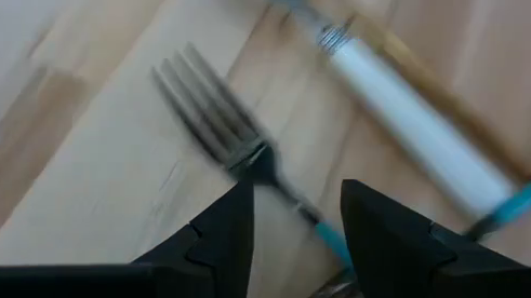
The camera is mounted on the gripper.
1. Does the white-handled fork near column 392, row 105 have to shift right or left so it's in the horizontal middle of the photo?
left
2. As seen in the frame, on which horizontal side of the blue-handled fork near column 225, row 137 are the fingertips?
right
3. Will moving the gripper forward by 5 cm undershoot the blue-handled fork near column 225, row 137 at the fingertips?
no
